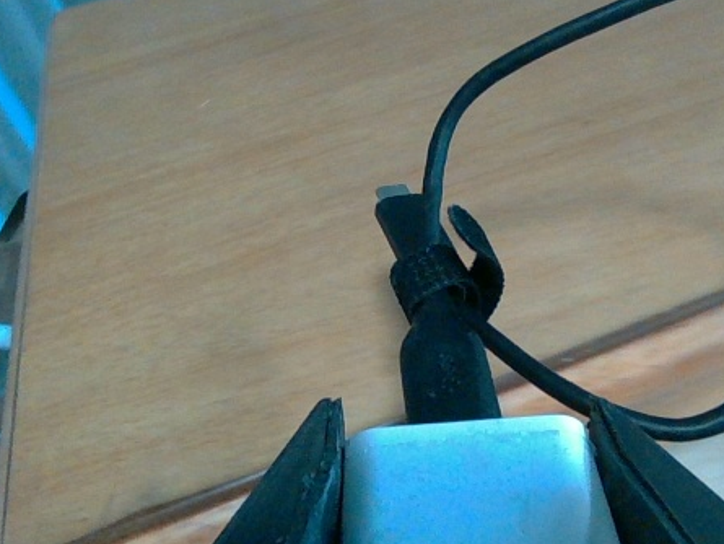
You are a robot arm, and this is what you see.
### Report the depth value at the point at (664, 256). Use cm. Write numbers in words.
twenty centimetres

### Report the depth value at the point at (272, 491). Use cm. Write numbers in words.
eight centimetres

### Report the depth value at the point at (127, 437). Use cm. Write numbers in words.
eighteen centimetres

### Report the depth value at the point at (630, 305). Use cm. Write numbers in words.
eighteen centimetres

